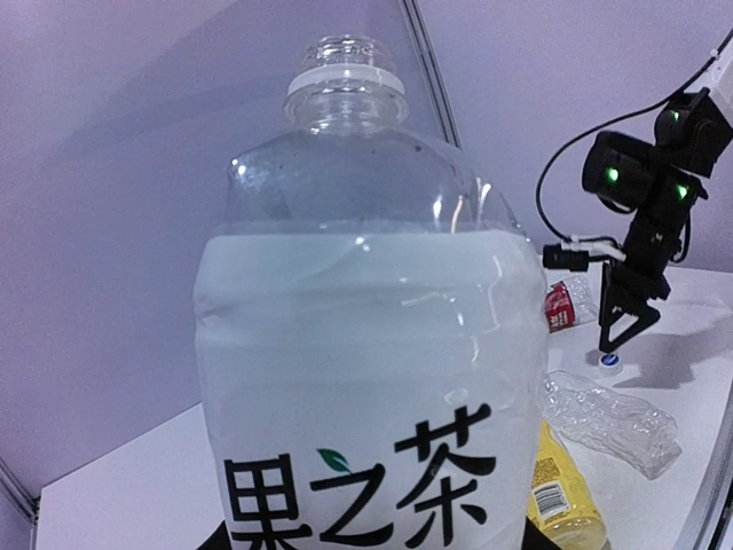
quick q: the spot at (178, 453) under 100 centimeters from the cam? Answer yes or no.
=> Yes.
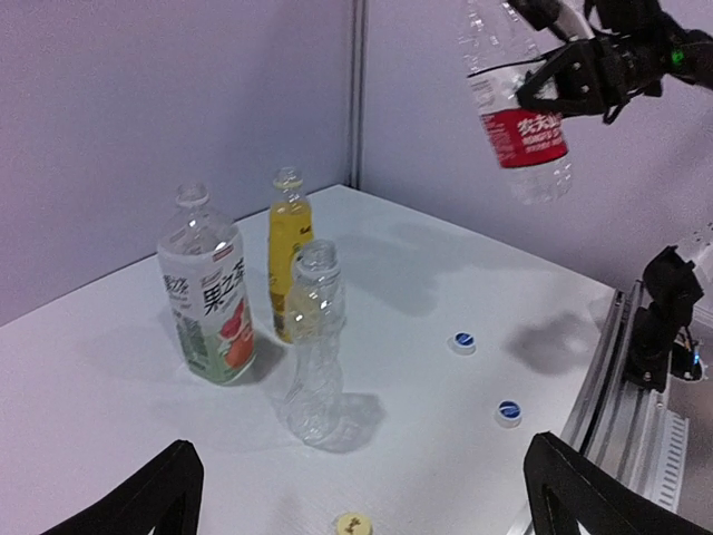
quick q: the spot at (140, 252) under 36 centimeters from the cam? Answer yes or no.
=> No.
